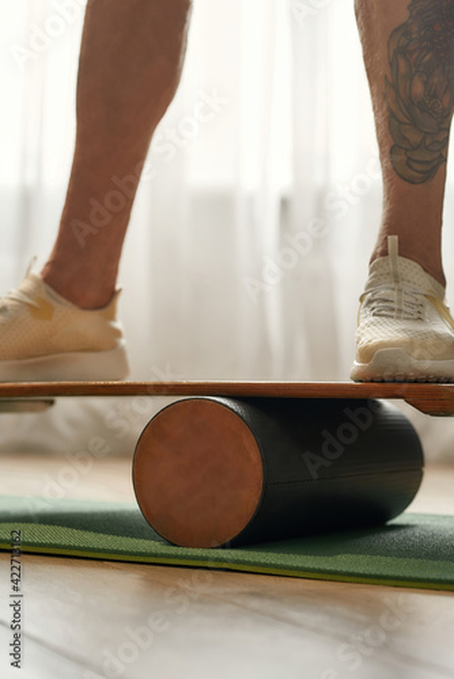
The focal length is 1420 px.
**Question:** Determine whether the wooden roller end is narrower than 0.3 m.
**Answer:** yes

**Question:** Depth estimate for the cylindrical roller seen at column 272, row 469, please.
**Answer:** approximately 1.45 m

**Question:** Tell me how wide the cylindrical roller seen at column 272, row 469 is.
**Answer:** approximately 0.15 m

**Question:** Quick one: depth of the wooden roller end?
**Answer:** approximately 1.48 m

